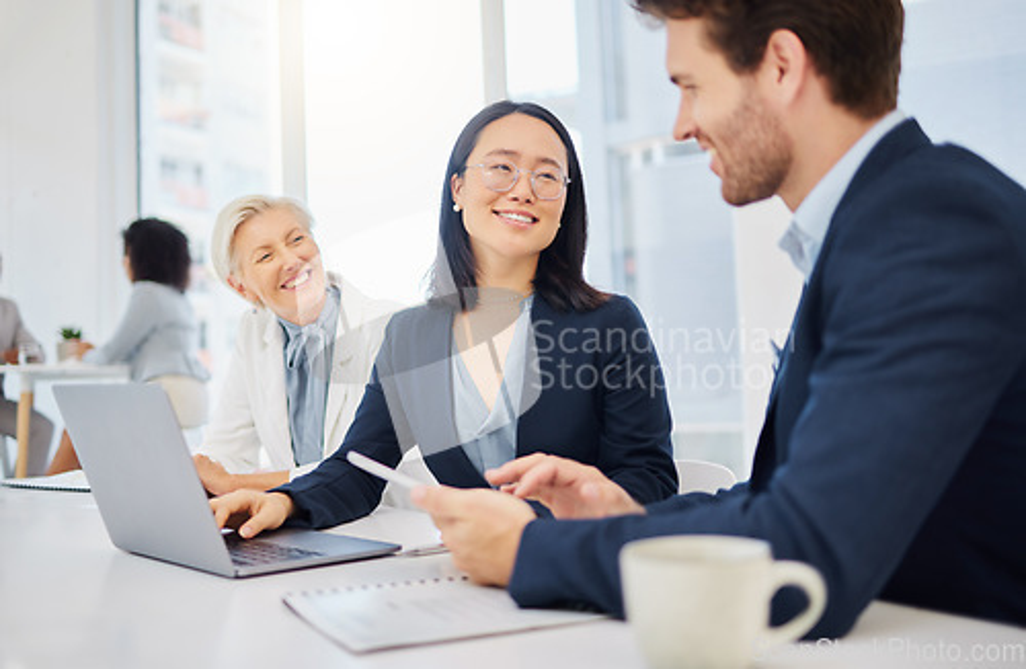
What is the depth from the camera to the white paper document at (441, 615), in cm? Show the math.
Opposite edges: (283, 597), (600, 619)
Physical size across the view ~ 25.7 cm
Size in the image = sqrt((600 - 283)**2 + (619 - 597)**2) = 318 px
Focal length ~ 900 px
Distance = focal length * physical size / size in the image = 900 * 25.7 / 318 = 72.7 cm
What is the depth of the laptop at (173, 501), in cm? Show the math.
Opposite edges: (57, 386), (330, 564)
Physical size across the view ~ 36.2 cm
Size in the image = sqrt((330 - 57)**2 + (564 - 386)**2) = 326 px
Distance = focal length * physical size / size in the image = 900 * 36.2 / 326 = 99.9 cm
